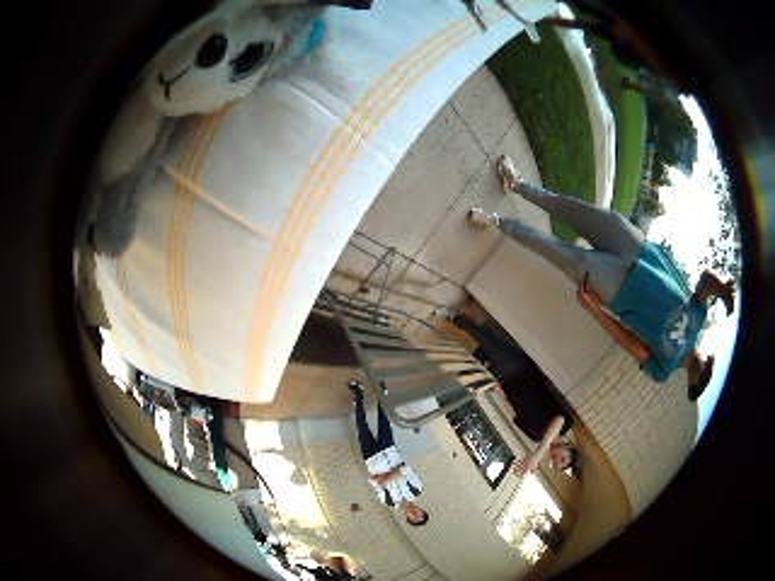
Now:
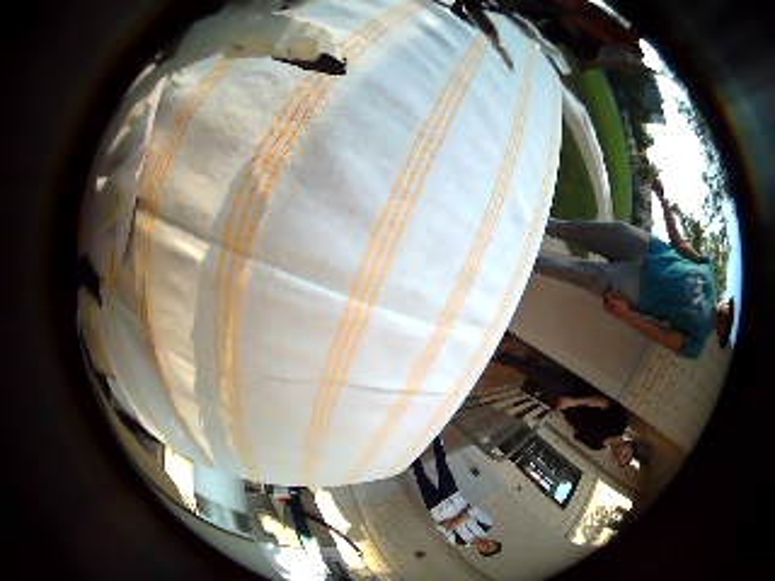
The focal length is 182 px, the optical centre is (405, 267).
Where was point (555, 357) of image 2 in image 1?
[512, 330]
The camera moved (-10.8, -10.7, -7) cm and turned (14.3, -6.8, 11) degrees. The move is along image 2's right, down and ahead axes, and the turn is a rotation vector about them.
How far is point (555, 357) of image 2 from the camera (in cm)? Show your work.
In image 1: (512, 330)
Lens distortion: too large to triangulate
Depth ≈ 102.2 cm
